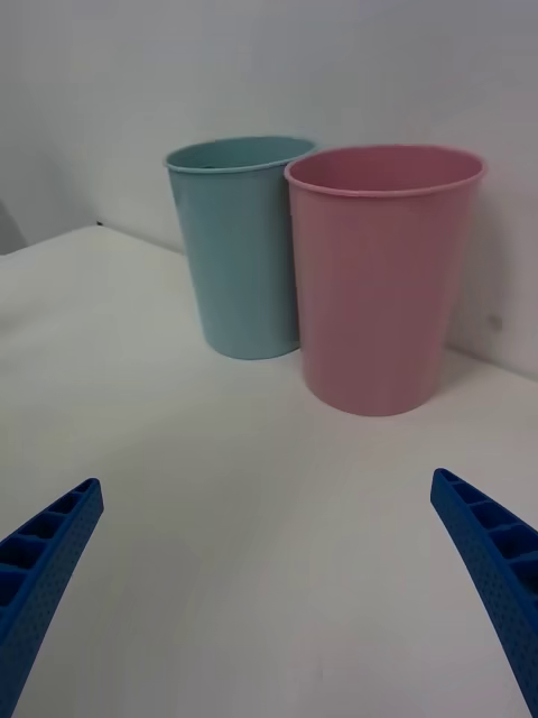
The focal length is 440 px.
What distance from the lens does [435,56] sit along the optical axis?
39.2 centimetres

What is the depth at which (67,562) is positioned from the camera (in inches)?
4.56

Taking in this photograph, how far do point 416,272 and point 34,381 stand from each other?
0.451 metres

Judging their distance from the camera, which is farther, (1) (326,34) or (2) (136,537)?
(1) (326,34)

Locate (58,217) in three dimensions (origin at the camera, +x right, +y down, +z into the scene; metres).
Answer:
(-0.548, -0.387, 1.165)

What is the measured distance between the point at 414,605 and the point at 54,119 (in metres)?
1.084

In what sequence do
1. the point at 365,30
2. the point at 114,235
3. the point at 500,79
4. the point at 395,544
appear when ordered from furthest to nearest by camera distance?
the point at 114,235 > the point at 365,30 > the point at 500,79 > the point at 395,544

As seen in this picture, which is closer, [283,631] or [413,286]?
[283,631]

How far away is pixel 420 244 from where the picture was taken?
1.086ft

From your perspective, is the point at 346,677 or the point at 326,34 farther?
the point at 326,34

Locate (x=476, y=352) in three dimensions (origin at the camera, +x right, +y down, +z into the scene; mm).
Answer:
(245, -11, 506)

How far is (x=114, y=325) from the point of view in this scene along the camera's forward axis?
62.6cm

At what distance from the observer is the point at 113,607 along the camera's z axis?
0.310 meters

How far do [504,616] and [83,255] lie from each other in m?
0.902

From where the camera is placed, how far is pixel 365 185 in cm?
44.1

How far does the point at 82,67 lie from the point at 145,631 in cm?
88.4

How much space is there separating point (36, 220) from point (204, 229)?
3.557ft

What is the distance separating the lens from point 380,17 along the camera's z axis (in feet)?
1.338

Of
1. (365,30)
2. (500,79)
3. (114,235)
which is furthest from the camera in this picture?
(114,235)

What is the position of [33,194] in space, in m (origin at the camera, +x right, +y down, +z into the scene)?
(-0.644, -0.467, 1.214)

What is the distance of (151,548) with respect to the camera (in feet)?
1.133

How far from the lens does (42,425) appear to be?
0.470 metres

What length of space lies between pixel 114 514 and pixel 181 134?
570 millimetres
